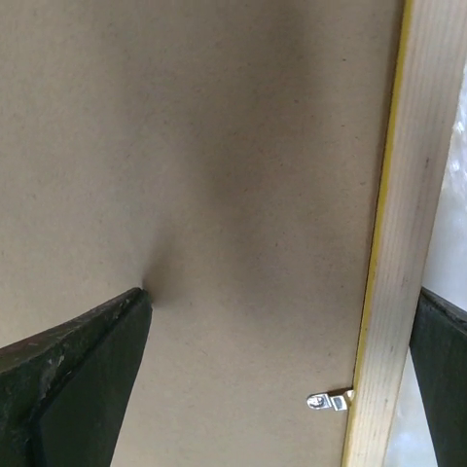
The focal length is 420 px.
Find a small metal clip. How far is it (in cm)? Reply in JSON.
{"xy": [336, 399], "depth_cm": 17.5}
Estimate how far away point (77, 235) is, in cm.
14.7
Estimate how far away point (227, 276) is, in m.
0.15
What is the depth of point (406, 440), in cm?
18.6
